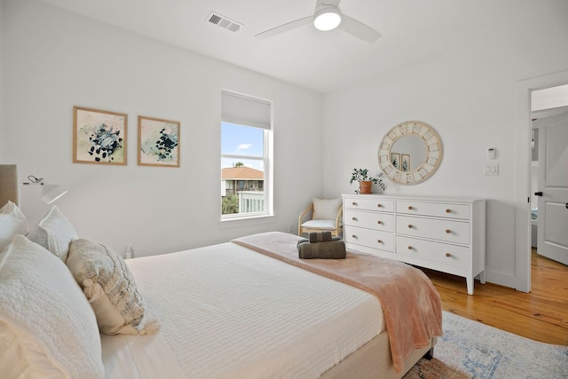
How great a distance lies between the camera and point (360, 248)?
12.3 ft

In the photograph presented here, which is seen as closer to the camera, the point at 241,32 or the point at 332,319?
the point at 332,319

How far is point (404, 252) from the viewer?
331 centimetres

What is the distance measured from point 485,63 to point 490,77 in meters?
0.18

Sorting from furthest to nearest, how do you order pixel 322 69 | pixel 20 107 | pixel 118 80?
1. pixel 322 69
2. pixel 118 80
3. pixel 20 107

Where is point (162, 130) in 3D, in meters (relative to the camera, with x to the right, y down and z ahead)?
(-1.39, -0.67, 3.13)

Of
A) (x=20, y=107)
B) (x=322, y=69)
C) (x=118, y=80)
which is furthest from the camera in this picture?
(x=322, y=69)

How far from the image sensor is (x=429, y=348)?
1731 mm

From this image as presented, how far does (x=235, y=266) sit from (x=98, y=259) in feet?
3.06

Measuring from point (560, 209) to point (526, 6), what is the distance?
112 inches

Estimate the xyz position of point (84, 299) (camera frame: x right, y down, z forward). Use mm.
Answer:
(-662, 365, 908)

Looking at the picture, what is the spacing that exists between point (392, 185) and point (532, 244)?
2.82 m

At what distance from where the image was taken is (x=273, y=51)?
3.32 meters

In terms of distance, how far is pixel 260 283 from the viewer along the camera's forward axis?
1581 millimetres

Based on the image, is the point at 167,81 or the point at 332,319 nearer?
the point at 332,319

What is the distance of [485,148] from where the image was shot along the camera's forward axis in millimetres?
3121

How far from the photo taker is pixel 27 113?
2.40m

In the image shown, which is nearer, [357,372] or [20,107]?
[357,372]

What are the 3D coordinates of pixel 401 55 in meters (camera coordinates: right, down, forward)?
(1.47, -1.68, 3.42)

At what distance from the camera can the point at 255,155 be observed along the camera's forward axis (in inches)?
163

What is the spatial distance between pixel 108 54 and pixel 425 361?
12.5ft

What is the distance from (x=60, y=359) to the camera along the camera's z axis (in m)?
0.64

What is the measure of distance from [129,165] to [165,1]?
1611 mm
